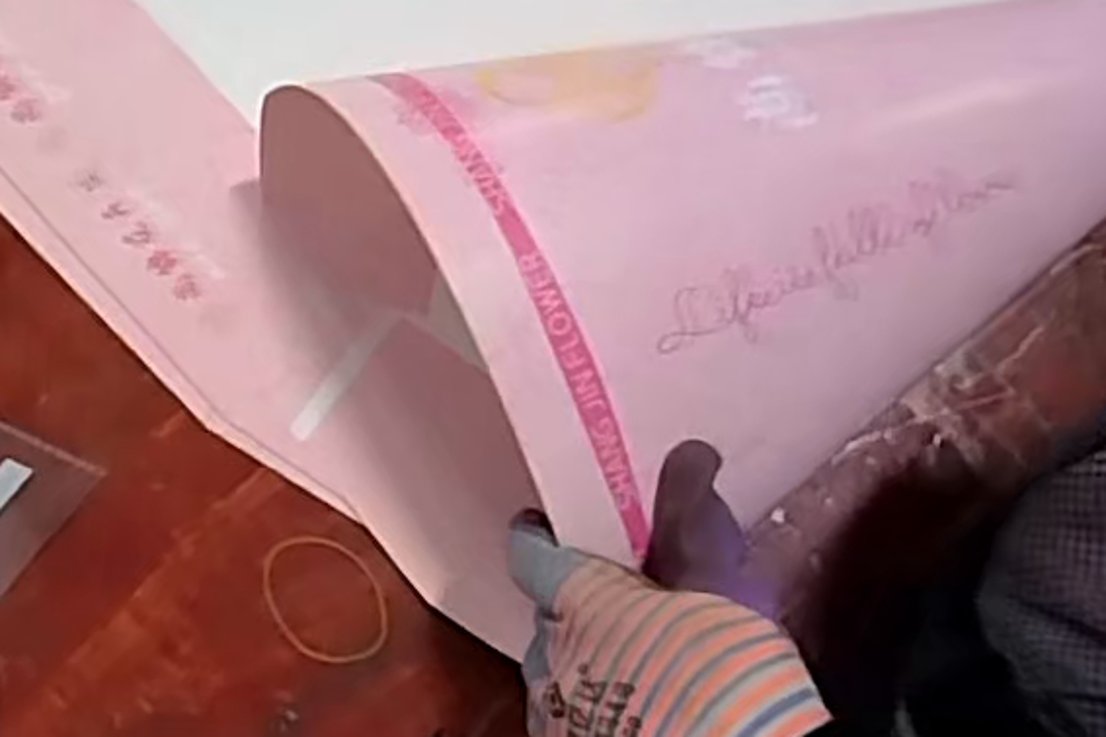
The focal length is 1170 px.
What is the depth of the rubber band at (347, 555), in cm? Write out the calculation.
Edge pixels: (261, 599), (389, 599)
Real size ≈ 5.4 cm
Size in pixels = 389 - 261 = 128 px
Depth = focal length · real size / size in pixels = 1170 · 5.4 / 128 = 49.4 cm
